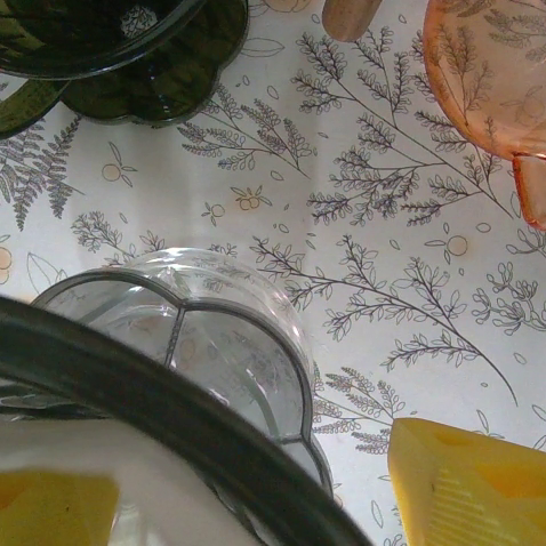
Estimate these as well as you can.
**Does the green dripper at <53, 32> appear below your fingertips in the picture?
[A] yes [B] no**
B

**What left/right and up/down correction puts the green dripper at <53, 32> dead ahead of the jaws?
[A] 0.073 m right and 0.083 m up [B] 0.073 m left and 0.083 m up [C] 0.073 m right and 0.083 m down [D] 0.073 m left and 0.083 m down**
B

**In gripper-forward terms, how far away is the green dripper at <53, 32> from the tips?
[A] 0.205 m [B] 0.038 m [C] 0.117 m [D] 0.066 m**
C

